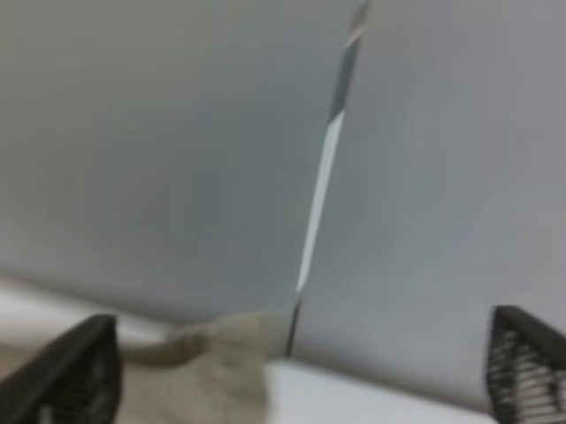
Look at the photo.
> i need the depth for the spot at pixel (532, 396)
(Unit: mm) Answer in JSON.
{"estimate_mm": 104}
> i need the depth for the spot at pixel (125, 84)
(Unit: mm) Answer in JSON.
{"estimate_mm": 276}
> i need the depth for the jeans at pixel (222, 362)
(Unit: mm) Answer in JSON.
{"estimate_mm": 373}
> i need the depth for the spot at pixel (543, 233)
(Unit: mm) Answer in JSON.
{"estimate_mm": 281}
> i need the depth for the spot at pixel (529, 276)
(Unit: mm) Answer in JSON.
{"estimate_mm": 299}
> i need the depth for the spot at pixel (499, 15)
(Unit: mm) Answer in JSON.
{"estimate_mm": 228}
